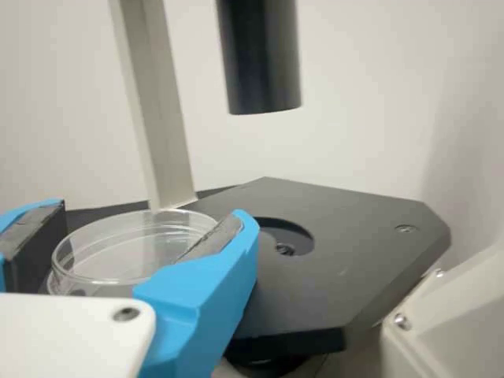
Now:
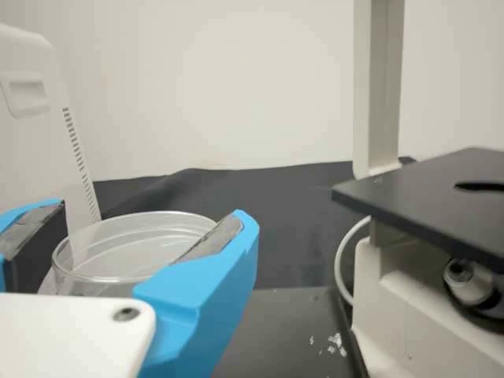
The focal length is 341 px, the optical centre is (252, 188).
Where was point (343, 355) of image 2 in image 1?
out of view
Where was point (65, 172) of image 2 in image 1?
out of view
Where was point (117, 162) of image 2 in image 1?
out of view
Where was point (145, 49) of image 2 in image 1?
out of view
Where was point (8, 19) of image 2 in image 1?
out of view
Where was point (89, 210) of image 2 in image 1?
out of view
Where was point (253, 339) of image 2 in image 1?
out of view
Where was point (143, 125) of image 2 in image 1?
out of view
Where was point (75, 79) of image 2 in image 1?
out of view
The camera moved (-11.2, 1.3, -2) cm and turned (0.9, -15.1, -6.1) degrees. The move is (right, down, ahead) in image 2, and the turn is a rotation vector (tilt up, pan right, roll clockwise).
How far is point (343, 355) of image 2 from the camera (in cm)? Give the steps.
In image 1: out of view, so can't triangulate
Depth ≈ 20.4 cm
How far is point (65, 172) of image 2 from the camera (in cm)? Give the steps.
In image 1: out of view, so can't triangulate
Depth ≈ 57.3 cm
